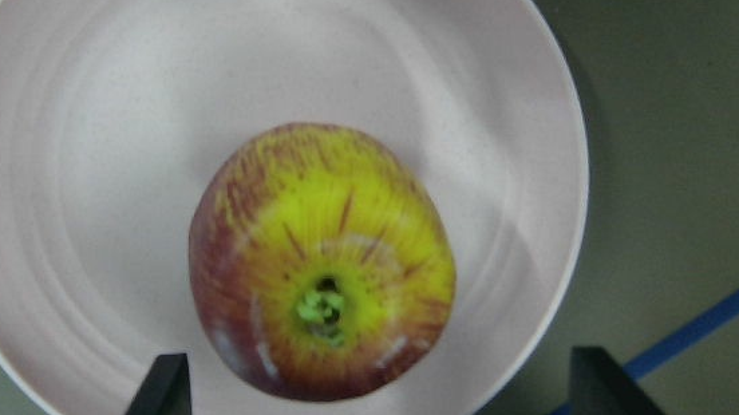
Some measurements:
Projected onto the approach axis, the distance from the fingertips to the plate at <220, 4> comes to 4.6 cm.
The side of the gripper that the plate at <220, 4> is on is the left.
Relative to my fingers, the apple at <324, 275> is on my left.
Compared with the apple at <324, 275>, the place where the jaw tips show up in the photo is lower.
